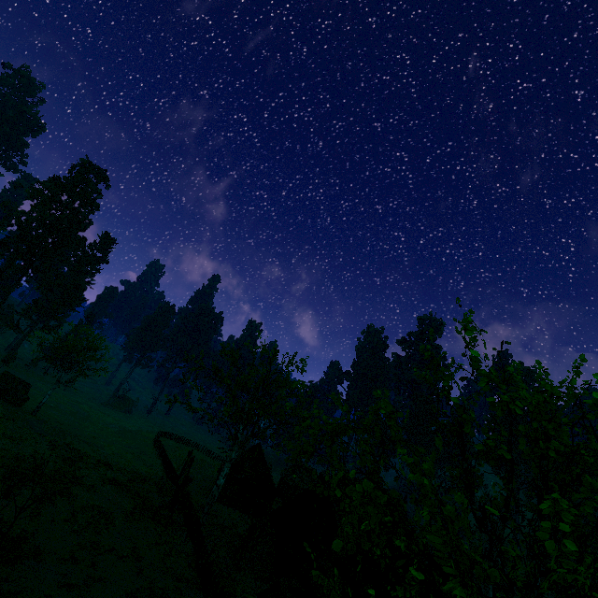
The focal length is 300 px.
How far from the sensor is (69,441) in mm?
31156

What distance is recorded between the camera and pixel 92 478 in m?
25.2

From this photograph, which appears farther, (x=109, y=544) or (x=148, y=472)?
(x=148, y=472)

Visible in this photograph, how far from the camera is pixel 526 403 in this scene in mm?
5984

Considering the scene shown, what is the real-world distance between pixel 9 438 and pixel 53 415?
61.6 ft

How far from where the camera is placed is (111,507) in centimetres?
2222

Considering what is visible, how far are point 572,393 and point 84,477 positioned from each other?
3206 cm

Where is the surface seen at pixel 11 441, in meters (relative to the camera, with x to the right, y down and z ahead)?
(-23.27, 11.54, 24.22)

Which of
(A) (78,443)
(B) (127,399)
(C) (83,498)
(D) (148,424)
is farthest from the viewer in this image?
(B) (127,399)

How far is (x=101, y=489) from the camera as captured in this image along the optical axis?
2400cm

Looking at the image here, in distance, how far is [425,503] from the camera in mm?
4250

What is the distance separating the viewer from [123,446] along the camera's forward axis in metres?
40.1

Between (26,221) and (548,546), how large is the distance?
79070 millimetres

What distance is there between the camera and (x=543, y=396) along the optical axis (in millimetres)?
5461

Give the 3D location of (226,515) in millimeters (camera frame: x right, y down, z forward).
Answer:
(-8802, 26292, 36344)

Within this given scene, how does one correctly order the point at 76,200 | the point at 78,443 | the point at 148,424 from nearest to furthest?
1. the point at 78,443
2. the point at 76,200
3. the point at 148,424

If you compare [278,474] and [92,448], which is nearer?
[92,448]

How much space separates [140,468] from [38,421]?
11388 mm

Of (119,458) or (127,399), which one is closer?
(119,458)

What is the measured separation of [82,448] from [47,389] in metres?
35.5

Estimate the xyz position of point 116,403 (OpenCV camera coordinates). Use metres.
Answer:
(-43.49, 24.80, 71.19)

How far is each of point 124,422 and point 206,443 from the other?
25.5m

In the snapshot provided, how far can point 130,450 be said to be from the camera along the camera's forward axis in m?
39.0
